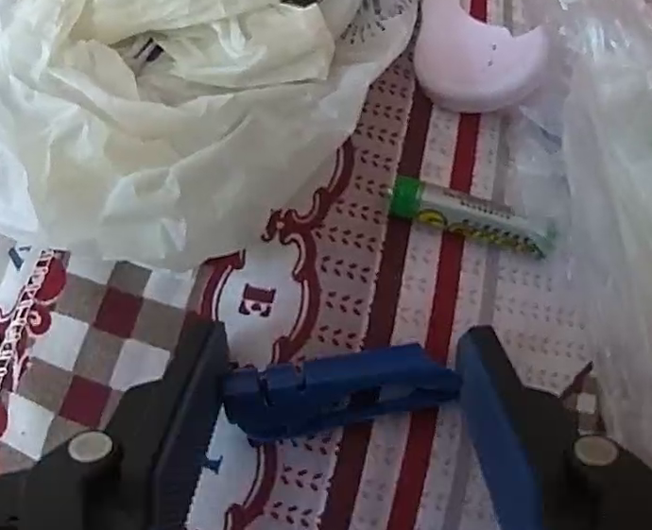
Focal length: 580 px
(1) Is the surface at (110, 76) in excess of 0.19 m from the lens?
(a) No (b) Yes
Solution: a
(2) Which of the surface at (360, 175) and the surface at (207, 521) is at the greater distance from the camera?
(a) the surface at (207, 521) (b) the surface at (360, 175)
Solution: b
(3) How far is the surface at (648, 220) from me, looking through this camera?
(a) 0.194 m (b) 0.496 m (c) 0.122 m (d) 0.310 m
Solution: c
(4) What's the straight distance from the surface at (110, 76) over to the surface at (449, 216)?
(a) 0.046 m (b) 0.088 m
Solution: b
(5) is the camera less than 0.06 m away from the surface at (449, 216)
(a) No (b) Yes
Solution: a
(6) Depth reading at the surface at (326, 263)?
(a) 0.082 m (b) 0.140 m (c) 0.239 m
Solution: b
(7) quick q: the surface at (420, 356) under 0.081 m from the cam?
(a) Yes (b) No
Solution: b
